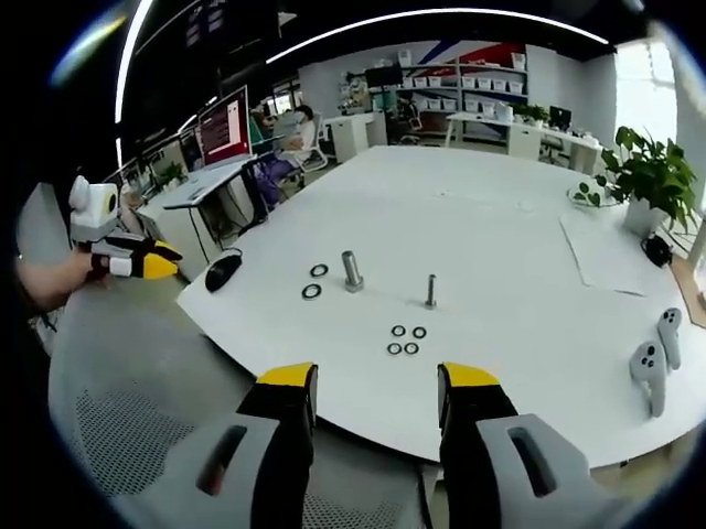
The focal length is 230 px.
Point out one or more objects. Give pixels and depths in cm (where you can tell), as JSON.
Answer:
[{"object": "thick stud", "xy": [353, 270], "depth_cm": 35.8}, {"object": "potted plant", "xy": [651, 166]}, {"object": "mesh chair seat", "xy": [134, 430]}]

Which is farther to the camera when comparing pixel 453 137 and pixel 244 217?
pixel 453 137

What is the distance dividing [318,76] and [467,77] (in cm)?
351.4

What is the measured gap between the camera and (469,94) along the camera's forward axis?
3.771 meters

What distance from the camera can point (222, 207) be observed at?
2167 millimetres

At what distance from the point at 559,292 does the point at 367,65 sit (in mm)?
5997

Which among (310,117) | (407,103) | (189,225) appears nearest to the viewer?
(189,225)

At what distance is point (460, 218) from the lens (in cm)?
50.2

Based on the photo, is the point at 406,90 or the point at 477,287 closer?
the point at 477,287

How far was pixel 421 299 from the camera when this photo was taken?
0.344 metres

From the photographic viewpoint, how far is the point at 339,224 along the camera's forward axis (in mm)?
555

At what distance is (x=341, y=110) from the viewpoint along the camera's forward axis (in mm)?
4434

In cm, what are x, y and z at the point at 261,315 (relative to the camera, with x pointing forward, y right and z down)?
(36.1, -18.2, 8.9)

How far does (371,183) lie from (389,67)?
373.8cm

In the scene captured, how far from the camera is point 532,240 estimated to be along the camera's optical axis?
405 mm

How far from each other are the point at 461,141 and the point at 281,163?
158.00 inches

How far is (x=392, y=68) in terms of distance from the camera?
9.464ft

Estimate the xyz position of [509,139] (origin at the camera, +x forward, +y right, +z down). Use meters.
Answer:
(2.174, 1.713, -1.519)
